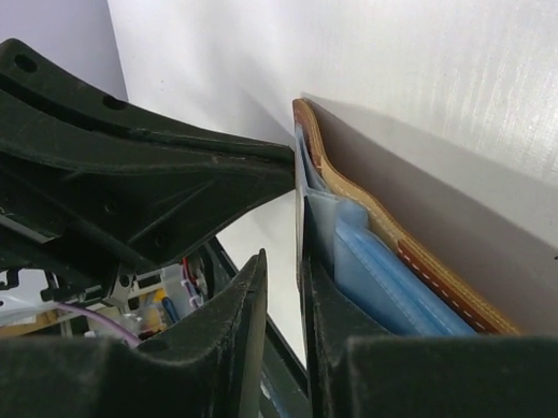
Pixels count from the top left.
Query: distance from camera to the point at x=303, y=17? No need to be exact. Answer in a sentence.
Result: That's 16 cm.
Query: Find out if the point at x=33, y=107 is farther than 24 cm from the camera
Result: no
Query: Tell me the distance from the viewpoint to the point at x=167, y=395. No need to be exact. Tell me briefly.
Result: Somewhere near 5 cm.
